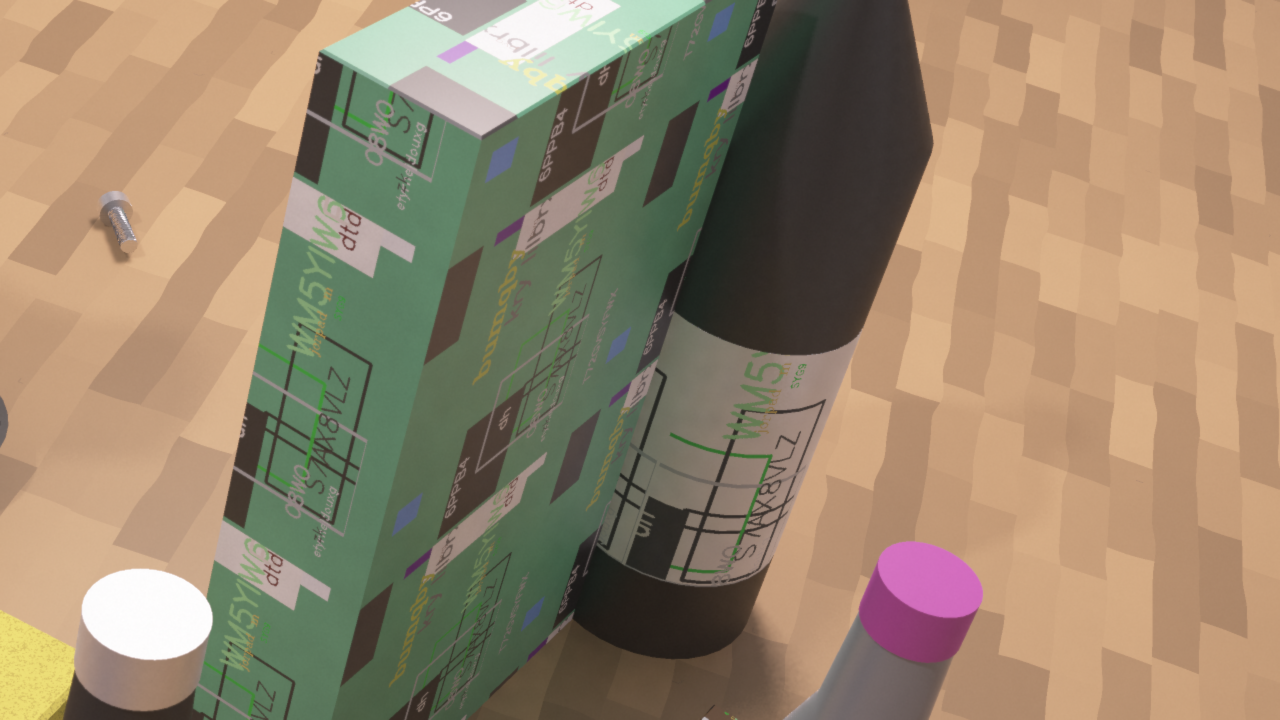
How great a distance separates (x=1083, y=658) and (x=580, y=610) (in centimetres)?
22.7

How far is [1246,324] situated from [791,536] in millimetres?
378

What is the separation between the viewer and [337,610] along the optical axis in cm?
70.8

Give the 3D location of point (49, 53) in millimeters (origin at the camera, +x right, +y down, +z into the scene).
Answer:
(-297, -154, 1160)

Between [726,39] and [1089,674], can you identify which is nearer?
[726,39]

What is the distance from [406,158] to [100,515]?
338mm

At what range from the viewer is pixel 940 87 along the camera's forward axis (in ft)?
4.56

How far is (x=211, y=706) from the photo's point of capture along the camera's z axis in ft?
2.48

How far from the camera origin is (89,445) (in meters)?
0.93

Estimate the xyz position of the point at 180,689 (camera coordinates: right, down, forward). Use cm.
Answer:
(-10.8, 7.7, 54.0)

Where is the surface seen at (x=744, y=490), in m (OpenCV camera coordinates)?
(0.039, 0.049, 0.872)

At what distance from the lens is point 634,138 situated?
70.8 centimetres

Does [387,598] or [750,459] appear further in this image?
[750,459]

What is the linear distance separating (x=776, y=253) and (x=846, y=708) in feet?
0.70

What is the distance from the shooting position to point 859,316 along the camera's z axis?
0.84 m

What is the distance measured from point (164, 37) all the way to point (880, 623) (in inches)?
27.49

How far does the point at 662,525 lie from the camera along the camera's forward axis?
88.1cm

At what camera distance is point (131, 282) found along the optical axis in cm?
102.6

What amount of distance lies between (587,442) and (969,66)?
0.67m

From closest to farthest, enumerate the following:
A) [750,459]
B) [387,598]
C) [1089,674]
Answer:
[387,598] < [750,459] < [1089,674]

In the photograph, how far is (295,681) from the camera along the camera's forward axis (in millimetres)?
731

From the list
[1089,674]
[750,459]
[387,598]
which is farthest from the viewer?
[1089,674]
